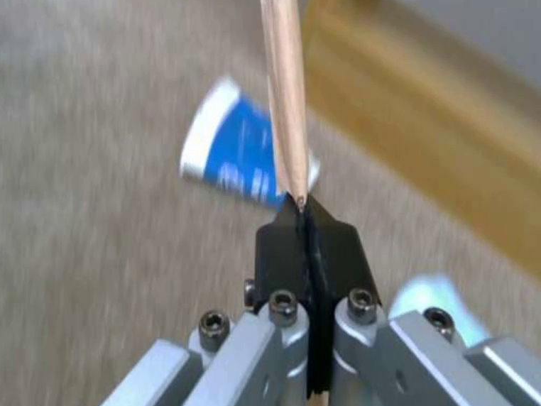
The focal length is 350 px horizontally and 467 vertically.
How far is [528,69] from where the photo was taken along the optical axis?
0.91m

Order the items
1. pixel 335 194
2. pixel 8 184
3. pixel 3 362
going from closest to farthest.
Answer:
pixel 3 362, pixel 8 184, pixel 335 194

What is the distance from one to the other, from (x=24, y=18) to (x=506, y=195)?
0.62 m

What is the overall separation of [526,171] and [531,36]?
67.0cm

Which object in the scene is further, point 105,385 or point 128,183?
point 128,183

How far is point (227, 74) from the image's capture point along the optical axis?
52.8 centimetres

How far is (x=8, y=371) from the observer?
218 mm

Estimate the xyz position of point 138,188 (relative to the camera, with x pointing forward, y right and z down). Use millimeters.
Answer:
(345, -132, -11)

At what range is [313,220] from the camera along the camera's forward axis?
0.13 m

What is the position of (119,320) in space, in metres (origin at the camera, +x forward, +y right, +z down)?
(0.261, -0.115, 0.067)

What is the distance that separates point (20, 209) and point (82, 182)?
0.05m

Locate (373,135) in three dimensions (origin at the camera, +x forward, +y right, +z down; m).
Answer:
(0.472, 0.141, -0.069)

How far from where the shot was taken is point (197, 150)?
1.146 ft

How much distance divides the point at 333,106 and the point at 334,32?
2.85 inches

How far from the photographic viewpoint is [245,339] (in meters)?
0.08

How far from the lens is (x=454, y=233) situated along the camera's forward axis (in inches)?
17.83

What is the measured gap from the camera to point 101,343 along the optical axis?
0.810ft

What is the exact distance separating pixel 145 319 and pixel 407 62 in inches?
15.84

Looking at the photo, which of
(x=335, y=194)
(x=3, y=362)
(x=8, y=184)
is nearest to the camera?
(x=3, y=362)

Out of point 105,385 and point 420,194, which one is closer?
point 105,385

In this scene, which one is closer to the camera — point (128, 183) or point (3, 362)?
point (3, 362)

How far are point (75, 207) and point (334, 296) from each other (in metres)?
0.28

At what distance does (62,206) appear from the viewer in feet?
1.00
